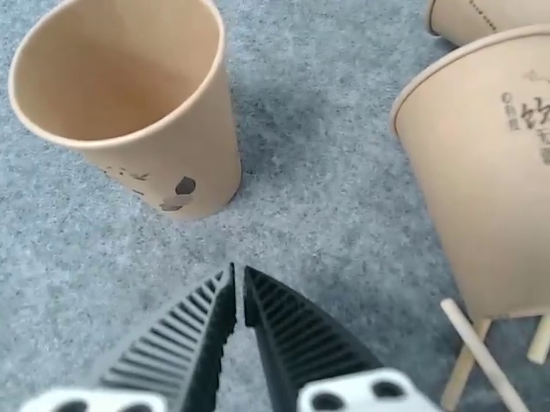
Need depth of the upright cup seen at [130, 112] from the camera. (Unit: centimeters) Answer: 16.6
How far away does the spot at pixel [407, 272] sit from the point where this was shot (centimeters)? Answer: 15.2
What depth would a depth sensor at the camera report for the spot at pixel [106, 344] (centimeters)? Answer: 15.8
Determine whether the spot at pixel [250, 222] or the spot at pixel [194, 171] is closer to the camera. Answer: spot at pixel [194, 171]
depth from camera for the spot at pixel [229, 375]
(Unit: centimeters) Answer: 14.7
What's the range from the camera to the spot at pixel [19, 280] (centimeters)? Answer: 17.3
